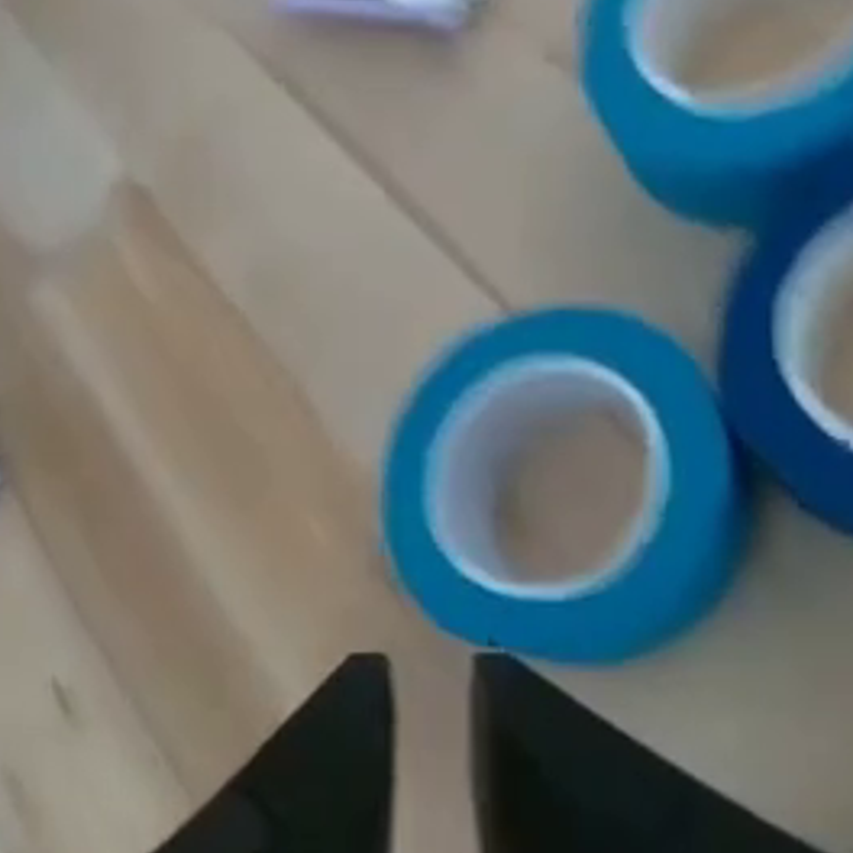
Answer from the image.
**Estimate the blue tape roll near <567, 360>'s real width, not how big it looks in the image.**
6.1 centimetres, roughly.

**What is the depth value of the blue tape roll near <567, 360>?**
18.0 centimetres.

